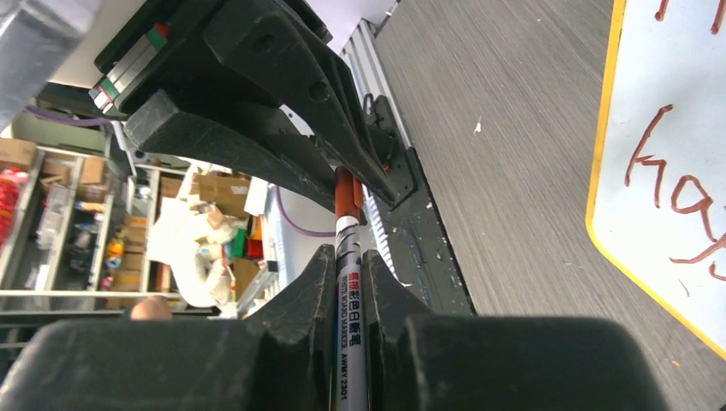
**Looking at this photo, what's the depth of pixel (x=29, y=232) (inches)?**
That's 125.4 in.

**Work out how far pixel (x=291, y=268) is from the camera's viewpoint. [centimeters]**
Roughly 84.0 cm from the viewpoint.

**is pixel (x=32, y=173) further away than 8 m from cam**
No.

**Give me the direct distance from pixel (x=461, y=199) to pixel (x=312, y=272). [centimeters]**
~37.4 cm

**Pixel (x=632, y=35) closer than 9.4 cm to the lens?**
No.

